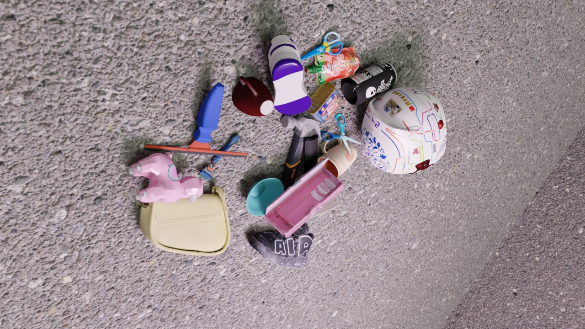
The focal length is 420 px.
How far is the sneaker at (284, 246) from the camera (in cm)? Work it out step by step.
Edges: (253, 247), (313, 235)
Real size across the line of sight ≈ 19.2 cm
Size in pixels = √((313 − 253)² + (247 − 235)²) = 61 px
Distance from the camera = focal length × real size ÷ size in pixels = 420 × 19.2 ÷ 61 = 132.2 cm
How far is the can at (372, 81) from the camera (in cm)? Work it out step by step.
Edges: (343, 95), (395, 70)
Real size across the line of sight ≈ 16.2 cm
Size in pixels = √((395 − 343)² + (95 − 70)²) = 58 px
Distance from the camera = focal length × real size ÷ size in pixels = 420 × 16.2 ÷ 58 = 117.3 cm
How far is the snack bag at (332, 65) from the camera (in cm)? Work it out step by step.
Edges: (305, 72), (359, 57)
Real size across the line of sight ≈ 14.6 cm
Size in pixels = √((359 − 305)² + (72 − 57)²) = 56 px
Distance from the camera = focal length × real size ÷ size in pixels = 420 × 14.6 ÷ 56 = 109.5 cm
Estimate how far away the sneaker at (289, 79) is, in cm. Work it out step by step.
Edges: (284, 34), (293, 114)
Real size across the line of sight ≈ 19.3 cm
Size in pixels = √((293 − 284)² + (114 − 34)²) = 81 px
Distance from the camera = focal length × real size ÷ size in pixels = 420 × 19.3 ÷ 81 = 100.1 cm
